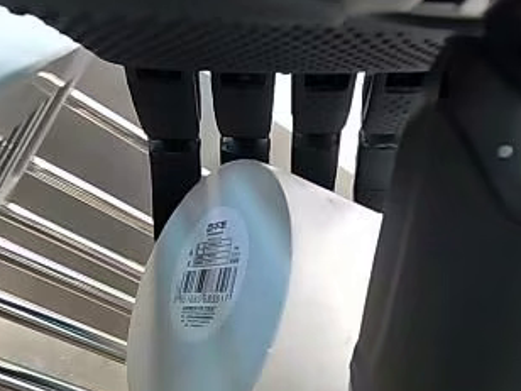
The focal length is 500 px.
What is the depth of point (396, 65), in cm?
8.2
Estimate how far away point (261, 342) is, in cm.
9.1
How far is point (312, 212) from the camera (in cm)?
10.4
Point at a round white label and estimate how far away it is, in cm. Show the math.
Location: (207, 281)
Edge pixels: (183, 333), (237, 214)
Size in pixels = √((237 − 183)² + (333 − 214)²) = 131 px
True size ≈ 2.8 cm
Distance from the camera = focal length × true size ÷ size in pixels = 500 × 2.8 ÷ 131 = 10.7 cm
